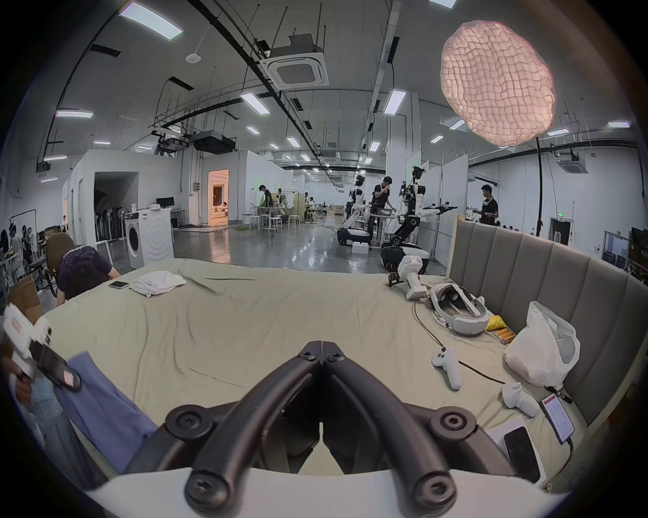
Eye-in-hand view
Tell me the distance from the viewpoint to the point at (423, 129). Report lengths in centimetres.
504.5

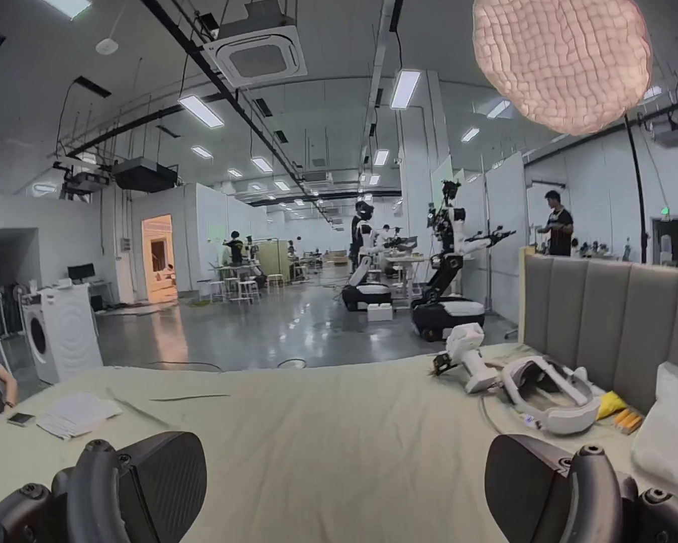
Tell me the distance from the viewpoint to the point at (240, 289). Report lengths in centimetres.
560.3

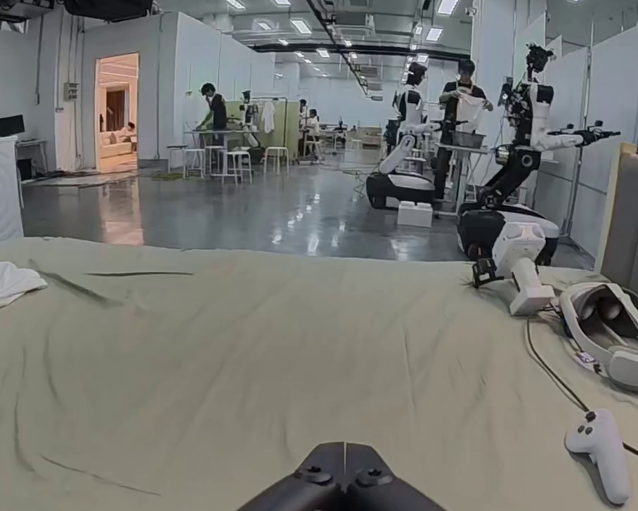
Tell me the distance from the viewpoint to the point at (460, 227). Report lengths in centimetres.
263.6

